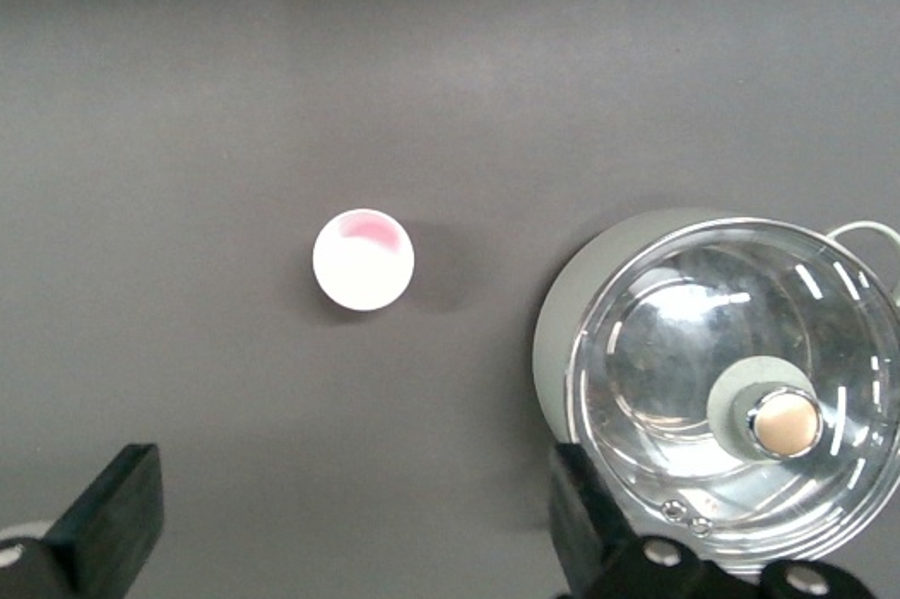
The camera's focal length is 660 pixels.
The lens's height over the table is fifty-eight centimetres.
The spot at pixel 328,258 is five centimetres above the table.
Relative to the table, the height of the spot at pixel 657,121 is zero centimetres.
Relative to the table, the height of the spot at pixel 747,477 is eight centimetres.
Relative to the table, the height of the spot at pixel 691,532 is twelve centimetres.
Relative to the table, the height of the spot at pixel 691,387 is four centimetres.
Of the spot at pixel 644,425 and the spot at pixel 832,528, the spot at pixel 832,528 is higher.
